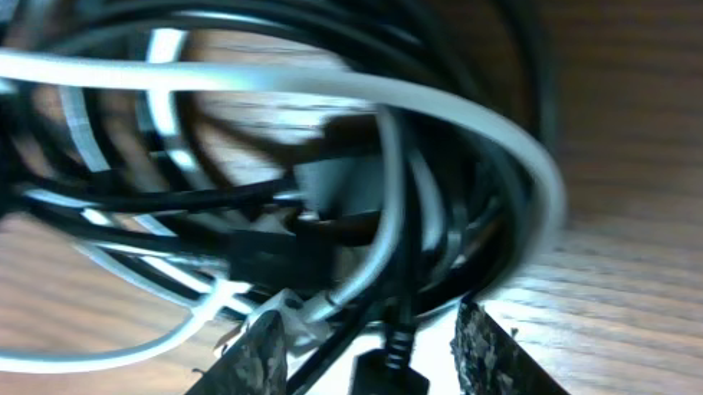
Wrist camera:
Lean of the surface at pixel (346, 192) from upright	75°
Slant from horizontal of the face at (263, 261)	20°
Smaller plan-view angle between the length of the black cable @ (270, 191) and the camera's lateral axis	1°
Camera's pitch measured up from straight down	32°
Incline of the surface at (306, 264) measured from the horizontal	40°
